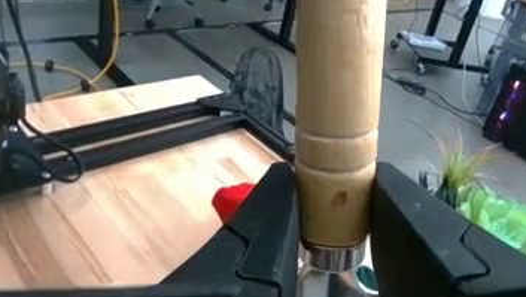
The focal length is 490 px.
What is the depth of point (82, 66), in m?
2.761
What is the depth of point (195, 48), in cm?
336.2
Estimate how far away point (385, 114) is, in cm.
317.1
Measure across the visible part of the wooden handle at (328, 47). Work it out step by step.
Actual size ≈ 1.6 cm
Edge pixels: (297, 47), (382, 49)
Apparent size = √((382 − 297)² + (49 − 47)²) = 85 px
